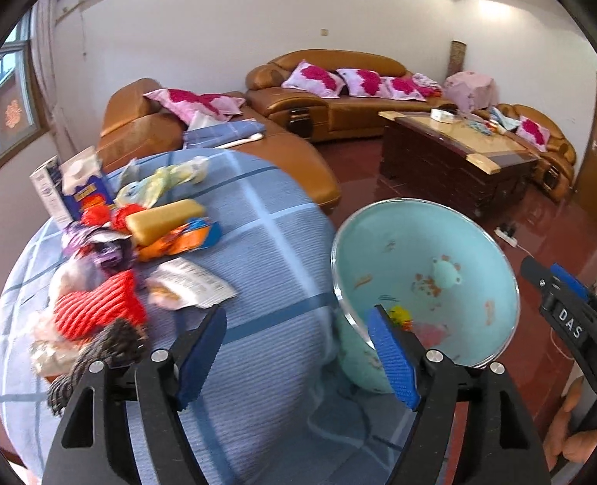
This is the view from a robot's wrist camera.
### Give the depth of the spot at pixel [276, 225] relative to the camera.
approximately 0.234 meters

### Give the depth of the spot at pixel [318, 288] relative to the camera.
approximately 0.182 meters

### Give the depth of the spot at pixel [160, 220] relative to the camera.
approximately 0.210 meters

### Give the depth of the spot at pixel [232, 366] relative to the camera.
approximately 0.136 meters

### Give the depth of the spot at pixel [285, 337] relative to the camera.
approximately 0.152 meters

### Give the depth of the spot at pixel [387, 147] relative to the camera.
approximately 1.370 meters

